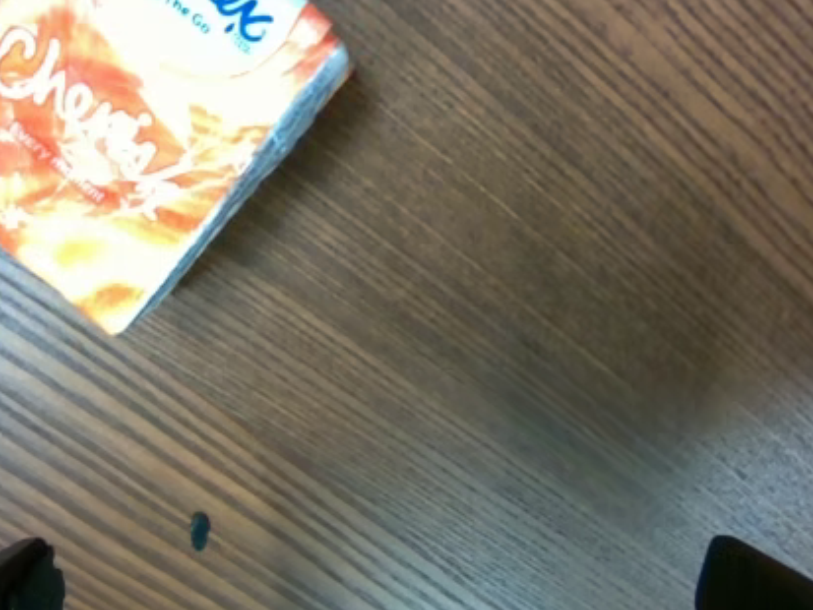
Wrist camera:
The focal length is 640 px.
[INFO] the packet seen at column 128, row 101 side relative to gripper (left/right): left
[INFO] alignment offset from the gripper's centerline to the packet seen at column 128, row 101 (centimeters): left by 5 and up by 6
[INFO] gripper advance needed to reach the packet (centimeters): 5
